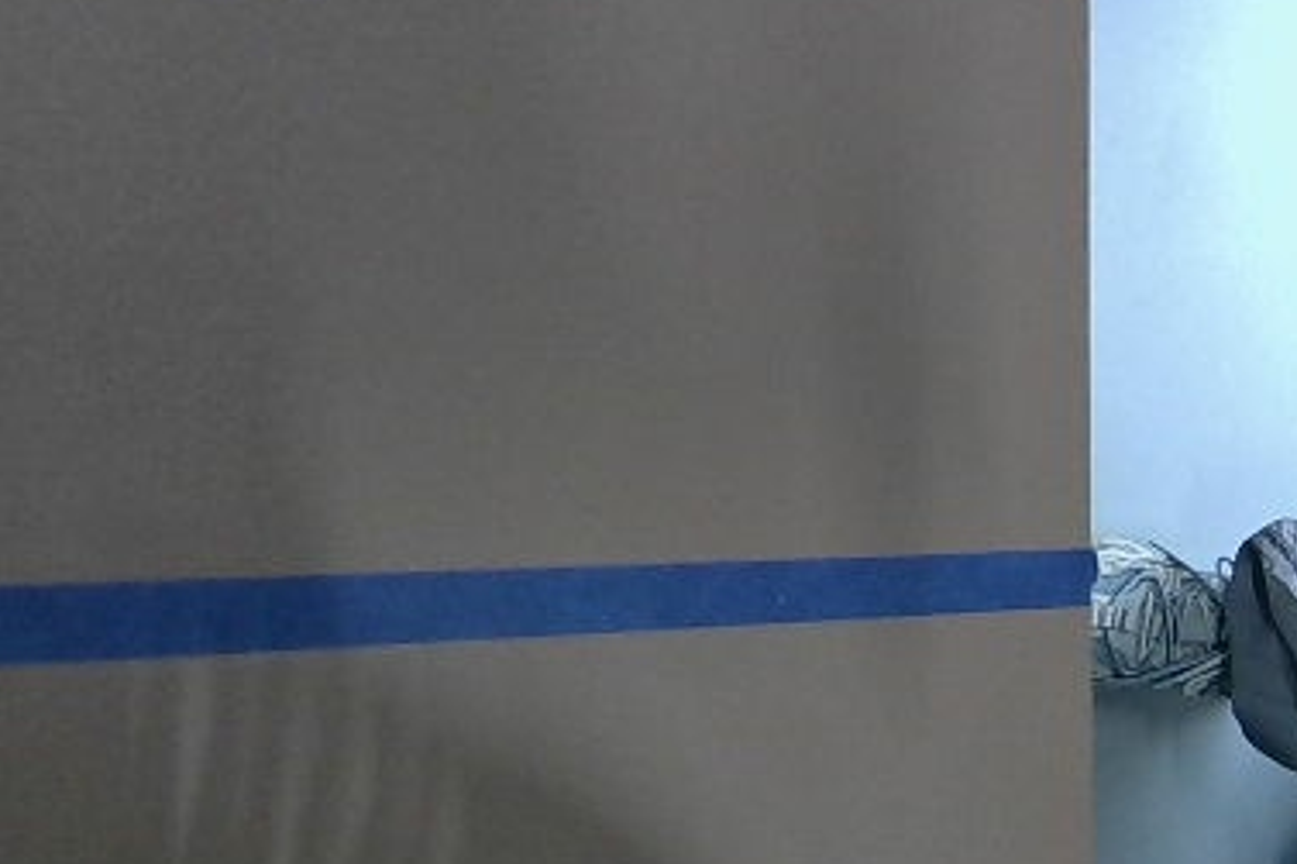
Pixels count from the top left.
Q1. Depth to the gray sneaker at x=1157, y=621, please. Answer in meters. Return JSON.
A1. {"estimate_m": 1.242}

